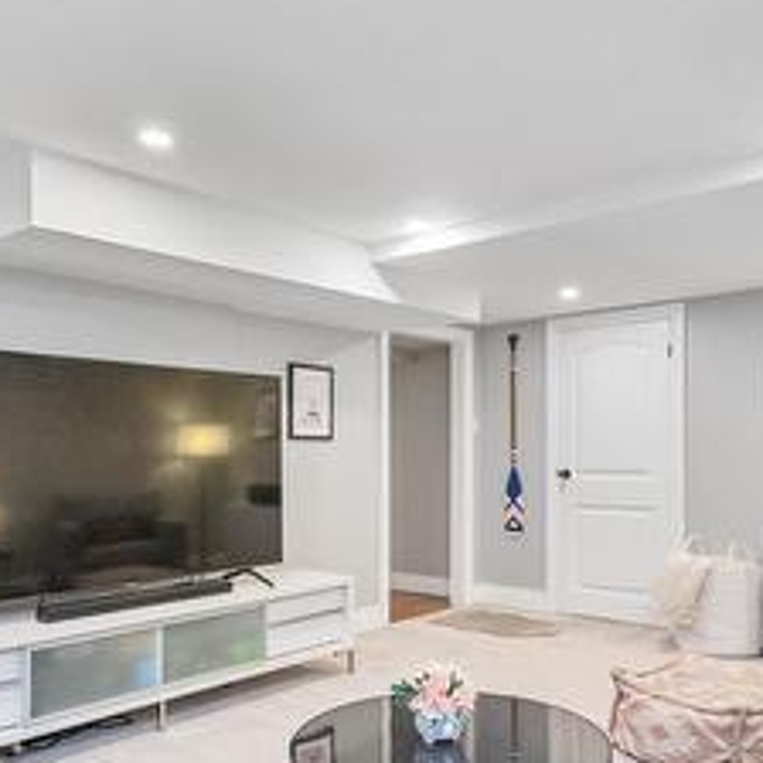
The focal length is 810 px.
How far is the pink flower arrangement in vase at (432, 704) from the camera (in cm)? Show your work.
Edge pixels: (416, 668), (463, 737)
Physical span ≈ 22.3 cm
Span in the image = √((463 - 416)² + (737 - 668)²) = 83 px
Depth = focal length × physical span / span in the image = 810 × 22.3 / 83 = 217.6 cm
